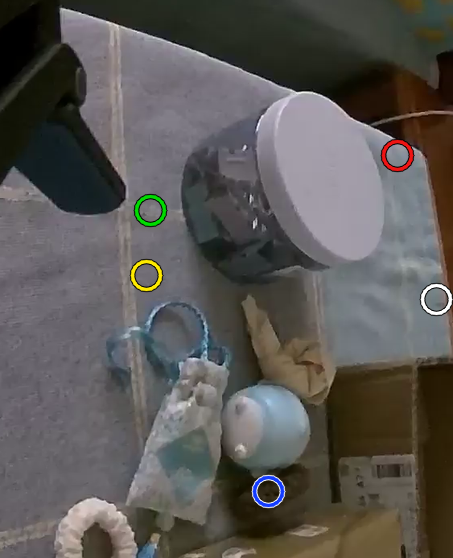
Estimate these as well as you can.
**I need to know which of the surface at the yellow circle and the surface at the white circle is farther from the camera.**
the surface at the white circle

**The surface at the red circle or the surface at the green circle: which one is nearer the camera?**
the surface at the green circle

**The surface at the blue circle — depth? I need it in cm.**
about 29.1 cm

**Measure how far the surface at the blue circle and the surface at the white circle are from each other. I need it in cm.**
about 31.2 cm

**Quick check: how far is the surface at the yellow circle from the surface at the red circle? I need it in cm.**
about 32.3 cm

